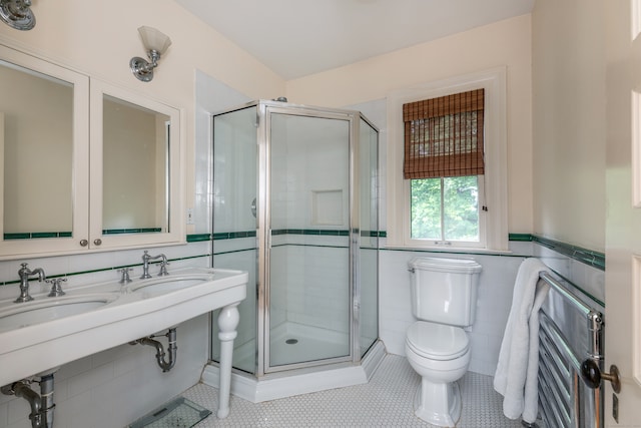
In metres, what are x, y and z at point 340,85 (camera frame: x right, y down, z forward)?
(0.18, -1.17, 2.62)

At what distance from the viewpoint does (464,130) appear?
6.91 ft

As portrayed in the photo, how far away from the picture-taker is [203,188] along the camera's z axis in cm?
203

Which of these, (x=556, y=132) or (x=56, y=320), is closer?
(x=56, y=320)

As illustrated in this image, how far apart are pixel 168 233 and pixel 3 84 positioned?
0.96m

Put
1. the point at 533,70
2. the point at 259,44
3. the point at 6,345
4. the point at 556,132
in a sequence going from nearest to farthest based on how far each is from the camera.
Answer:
the point at 6,345
the point at 556,132
the point at 533,70
the point at 259,44

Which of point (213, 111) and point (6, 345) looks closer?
point (6, 345)

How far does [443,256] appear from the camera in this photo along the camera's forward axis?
2168 mm

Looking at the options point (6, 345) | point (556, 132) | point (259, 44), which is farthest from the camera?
point (259, 44)

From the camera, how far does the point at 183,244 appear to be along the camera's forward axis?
1872 millimetres

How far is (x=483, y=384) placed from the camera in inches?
77.0

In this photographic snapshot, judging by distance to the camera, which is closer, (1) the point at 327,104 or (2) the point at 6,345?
(2) the point at 6,345

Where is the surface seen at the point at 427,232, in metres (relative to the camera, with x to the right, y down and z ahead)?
(0.85, 0.14, 2.29)

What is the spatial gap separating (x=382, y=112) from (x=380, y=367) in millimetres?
2032

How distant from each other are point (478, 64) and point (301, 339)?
94.8 inches

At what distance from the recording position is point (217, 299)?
1.50 meters

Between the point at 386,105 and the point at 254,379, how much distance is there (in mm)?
2256

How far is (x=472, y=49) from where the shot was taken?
2117mm

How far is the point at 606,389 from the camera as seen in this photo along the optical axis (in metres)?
0.59

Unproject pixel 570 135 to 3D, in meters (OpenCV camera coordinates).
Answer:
(1.01, -0.32, 1.16)

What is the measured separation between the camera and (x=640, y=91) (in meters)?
0.47

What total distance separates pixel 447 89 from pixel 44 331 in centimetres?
259

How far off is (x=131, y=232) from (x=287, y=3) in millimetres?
1712
